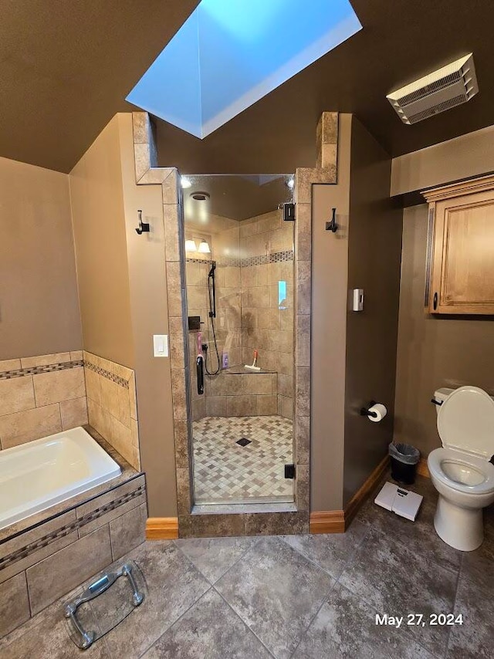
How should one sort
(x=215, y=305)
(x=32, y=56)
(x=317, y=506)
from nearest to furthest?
(x=32, y=56), (x=317, y=506), (x=215, y=305)

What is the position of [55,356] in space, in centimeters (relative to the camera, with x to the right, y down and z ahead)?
(-154, 22, 221)

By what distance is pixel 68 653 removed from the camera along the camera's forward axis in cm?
119

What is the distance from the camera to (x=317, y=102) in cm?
146

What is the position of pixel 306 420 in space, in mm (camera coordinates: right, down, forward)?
(369, 567, 1719)

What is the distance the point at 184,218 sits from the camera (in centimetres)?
178

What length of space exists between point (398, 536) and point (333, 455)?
67 cm

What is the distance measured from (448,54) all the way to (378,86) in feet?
0.90

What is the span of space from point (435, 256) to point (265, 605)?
2.41 m

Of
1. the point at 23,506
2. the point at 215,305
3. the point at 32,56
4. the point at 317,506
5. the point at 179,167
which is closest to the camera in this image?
the point at 32,56

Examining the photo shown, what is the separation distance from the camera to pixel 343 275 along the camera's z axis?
1631 mm

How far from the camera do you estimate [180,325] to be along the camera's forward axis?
165 cm

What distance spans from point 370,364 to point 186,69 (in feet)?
7.13

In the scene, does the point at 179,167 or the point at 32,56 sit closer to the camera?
the point at 32,56

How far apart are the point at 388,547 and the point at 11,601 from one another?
201 centimetres

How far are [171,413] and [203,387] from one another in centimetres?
85

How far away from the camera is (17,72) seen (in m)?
1.22

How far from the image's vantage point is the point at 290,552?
5.44 feet

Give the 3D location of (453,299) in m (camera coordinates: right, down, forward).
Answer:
(1.51, -0.22, 2.01)

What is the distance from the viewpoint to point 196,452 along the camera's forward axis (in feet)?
8.14

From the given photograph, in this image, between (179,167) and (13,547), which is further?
(179,167)

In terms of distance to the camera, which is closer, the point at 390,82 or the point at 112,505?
the point at 390,82

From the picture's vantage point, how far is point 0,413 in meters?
1.98
